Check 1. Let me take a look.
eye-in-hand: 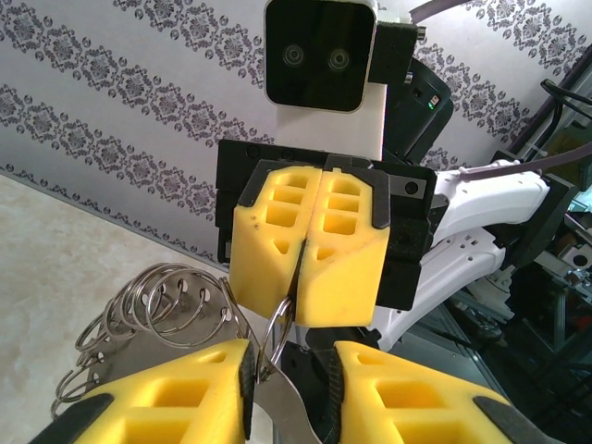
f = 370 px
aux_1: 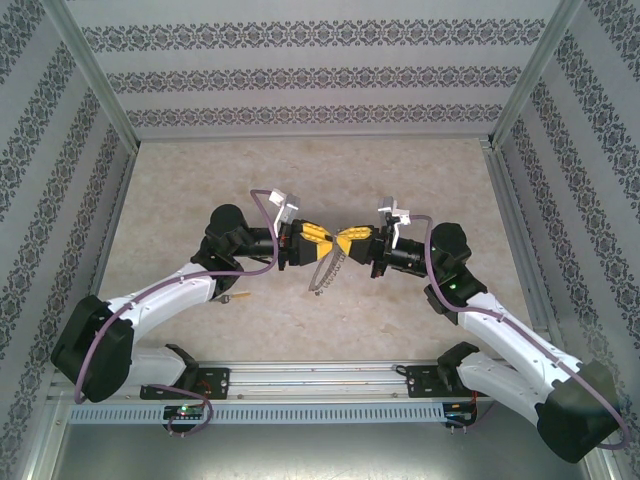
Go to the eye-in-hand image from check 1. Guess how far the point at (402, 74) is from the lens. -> 14.7 cm
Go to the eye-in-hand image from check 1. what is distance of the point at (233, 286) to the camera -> 11.9 cm
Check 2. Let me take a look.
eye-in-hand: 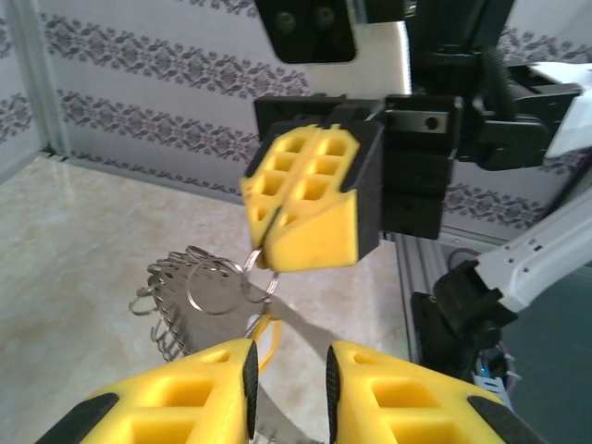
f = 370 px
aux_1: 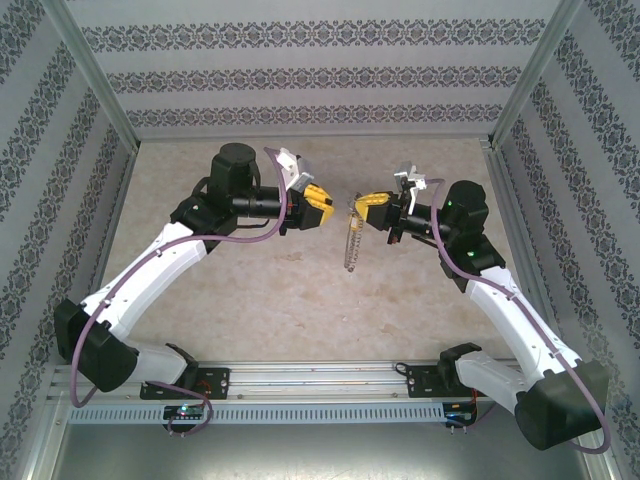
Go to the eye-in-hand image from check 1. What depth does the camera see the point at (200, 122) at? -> 63.7 cm
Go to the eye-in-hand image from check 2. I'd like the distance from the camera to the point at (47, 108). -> 70.7 cm
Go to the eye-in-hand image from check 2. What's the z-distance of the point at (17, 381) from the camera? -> 39.0 cm
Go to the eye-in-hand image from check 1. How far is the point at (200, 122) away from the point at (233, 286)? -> 57.1 cm
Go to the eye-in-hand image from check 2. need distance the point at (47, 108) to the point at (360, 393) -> 84.7 cm
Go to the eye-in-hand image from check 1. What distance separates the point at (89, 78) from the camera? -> 59.9 cm
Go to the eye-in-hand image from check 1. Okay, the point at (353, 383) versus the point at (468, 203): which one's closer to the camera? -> The point at (353, 383)
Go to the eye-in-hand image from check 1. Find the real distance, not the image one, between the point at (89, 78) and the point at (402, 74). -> 61.8 cm
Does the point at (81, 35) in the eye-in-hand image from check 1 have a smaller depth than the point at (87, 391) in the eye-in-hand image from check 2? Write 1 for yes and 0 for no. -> 0
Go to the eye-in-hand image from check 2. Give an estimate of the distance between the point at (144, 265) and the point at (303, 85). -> 39.6 cm
